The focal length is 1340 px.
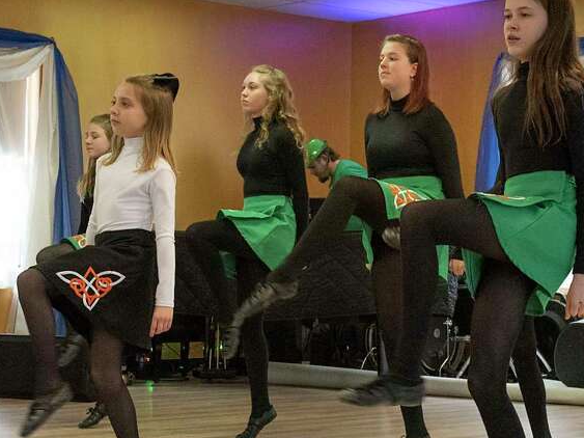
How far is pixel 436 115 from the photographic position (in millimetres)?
4851

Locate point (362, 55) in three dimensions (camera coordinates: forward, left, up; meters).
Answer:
(11.12, -0.58, 1.35)

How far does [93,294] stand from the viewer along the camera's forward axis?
3785mm

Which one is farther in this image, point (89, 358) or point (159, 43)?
point (159, 43)

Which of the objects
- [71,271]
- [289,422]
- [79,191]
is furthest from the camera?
[289,422]

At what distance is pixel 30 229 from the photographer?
9.24 m

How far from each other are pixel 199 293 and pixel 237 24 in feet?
12.4

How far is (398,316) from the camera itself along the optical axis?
4884mm

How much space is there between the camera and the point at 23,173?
9284 millimetres

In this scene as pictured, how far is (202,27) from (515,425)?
7577 mm

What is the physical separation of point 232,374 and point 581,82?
612cm

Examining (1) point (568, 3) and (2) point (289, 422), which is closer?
(1) point (568, 3)

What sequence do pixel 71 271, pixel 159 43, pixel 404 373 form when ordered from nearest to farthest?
pixel 404 373, pixel 71 271, pixel 159 43

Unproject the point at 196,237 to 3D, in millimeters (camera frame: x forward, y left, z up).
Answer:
(5430, 386, -74)

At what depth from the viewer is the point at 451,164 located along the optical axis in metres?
4.83

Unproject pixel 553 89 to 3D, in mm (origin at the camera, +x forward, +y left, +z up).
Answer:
(3181, -620, 306)

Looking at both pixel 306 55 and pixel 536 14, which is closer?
pixel 536 14

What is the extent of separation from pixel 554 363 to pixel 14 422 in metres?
3.18

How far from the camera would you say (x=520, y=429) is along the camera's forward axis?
3.13 meters

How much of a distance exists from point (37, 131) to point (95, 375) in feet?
18.8

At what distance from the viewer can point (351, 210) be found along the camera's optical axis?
158 inches

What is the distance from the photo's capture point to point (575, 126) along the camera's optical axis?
10.4 ft

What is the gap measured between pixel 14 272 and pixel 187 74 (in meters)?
2.06
